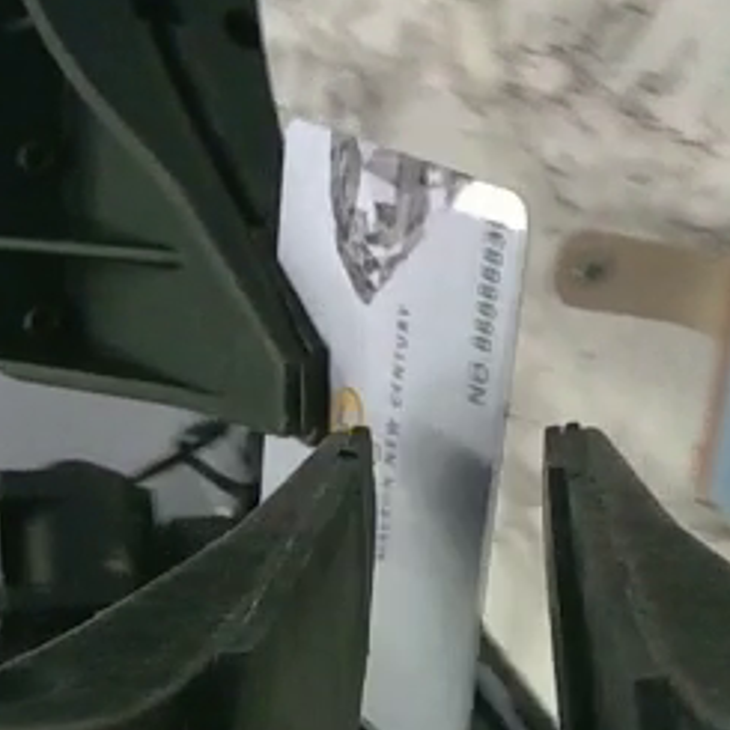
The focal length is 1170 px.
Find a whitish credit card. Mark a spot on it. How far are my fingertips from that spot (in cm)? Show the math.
Where the fingertips would meet: at (467, 454), depth ≈ 14.9 cm
Whitish credit card: at (400, 248), depth ≈ 15.6 cm
Forward = object depth - fingertip depth = 15.6 - 14.9 = 0.7 cm
Right of the fingertips ≈ -0.9 cm
Down from the fingertips ≈ -2.6 cm
Total distance = sqrt(forward^2 + right^2 + down^2) = sqrt(0.7^2 + (-0.9)^2 + (-2.6)^2) = 2.8 cm
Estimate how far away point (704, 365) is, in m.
0.32
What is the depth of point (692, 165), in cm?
33.1
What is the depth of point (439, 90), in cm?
47.3
